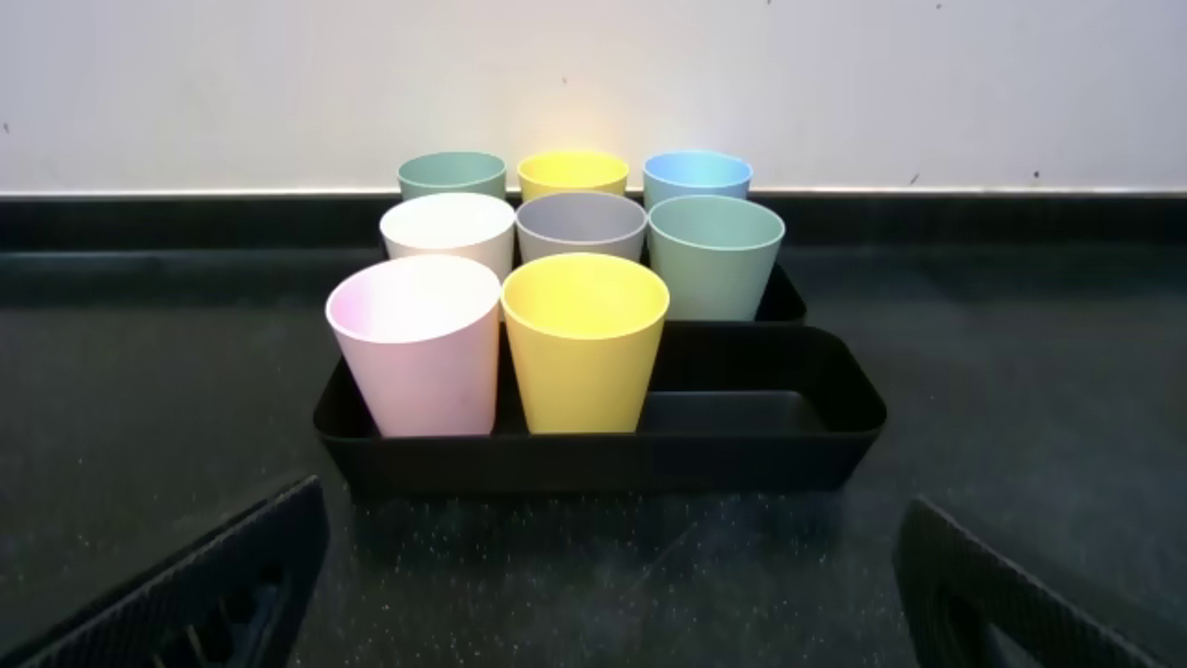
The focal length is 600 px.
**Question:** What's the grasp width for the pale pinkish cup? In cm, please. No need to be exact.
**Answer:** Around 6 centimeters

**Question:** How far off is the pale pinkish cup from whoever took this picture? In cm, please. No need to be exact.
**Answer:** Around 29 centimeters

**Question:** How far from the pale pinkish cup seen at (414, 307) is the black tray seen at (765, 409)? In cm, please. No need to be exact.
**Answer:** Around 20 centimeters

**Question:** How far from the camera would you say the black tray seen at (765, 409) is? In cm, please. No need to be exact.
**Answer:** Around 33 centimeters

